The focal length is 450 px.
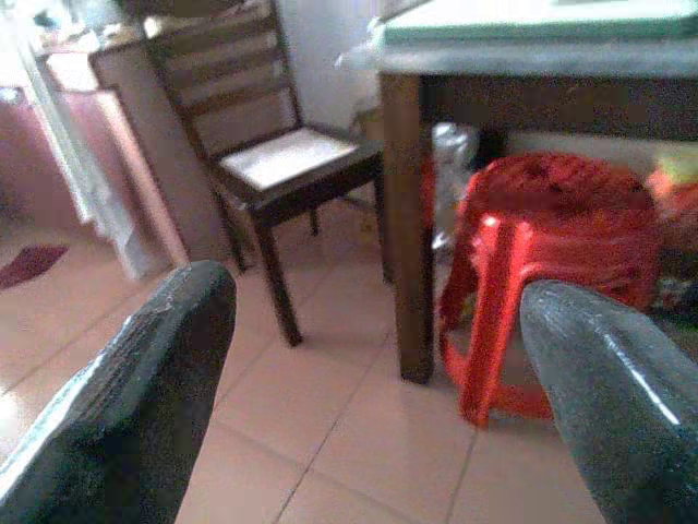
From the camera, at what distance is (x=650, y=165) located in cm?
100.8

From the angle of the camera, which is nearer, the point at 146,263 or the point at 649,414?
the point at 649,414

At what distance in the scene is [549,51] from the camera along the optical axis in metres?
0.447

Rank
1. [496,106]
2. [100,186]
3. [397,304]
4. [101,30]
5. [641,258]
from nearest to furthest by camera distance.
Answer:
[496,106]
[641,258]
[397,304]
[101,30]
[100,186]

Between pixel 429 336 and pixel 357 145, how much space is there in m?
0.470

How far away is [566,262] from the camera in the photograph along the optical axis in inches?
24.82

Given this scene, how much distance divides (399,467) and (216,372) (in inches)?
33.85

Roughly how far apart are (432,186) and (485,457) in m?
0.531

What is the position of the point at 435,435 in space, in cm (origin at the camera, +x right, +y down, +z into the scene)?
(16.5, 34.9, 89.0)

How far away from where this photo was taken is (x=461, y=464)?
841mm

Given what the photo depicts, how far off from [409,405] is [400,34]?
0.710m

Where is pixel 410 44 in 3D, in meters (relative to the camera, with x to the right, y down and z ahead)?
(0.071, -0.270, 0.548)

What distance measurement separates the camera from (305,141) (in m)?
1.109

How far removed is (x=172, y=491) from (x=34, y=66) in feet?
4.266

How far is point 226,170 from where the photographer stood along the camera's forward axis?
103.4 centimetres

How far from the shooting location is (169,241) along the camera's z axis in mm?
1310

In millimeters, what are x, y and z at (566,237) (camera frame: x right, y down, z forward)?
(300, -34, 622)

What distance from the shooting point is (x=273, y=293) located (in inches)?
39.65

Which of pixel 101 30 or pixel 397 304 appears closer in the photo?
pixel 397 304

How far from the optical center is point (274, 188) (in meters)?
0.930

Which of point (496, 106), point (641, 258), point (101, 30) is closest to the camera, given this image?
point (496, 106)

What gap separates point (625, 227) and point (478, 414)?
0.450 m
